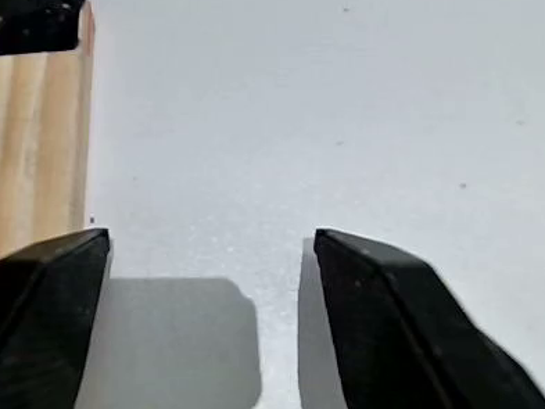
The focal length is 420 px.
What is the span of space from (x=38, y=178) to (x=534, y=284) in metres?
0.124

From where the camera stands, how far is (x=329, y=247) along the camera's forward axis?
94 mm

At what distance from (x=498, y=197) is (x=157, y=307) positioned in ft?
0.298

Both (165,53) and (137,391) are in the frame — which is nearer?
(137,391)

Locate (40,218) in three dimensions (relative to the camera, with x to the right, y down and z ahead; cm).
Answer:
(-5.7, 0.3, 9.7)

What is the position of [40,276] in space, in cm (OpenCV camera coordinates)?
(-3.9, 1.2, 6.6)

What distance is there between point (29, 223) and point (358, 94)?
3.71 inches

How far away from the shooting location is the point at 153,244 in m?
0.105

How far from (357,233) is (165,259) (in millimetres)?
49

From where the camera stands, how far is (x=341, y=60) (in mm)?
127

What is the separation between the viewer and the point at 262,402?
0.097 metres

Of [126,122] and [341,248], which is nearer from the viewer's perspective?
[341,248]

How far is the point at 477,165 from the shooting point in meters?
0.119

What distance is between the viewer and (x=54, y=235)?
9.6 cm

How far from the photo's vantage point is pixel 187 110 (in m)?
0.117

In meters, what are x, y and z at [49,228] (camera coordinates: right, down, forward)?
(-0.055, 0.006, 0.096)

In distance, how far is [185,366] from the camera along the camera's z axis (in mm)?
98

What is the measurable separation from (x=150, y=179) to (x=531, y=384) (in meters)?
0.088

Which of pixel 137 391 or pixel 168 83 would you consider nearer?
pixel 137 391

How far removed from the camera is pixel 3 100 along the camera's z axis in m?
0.106
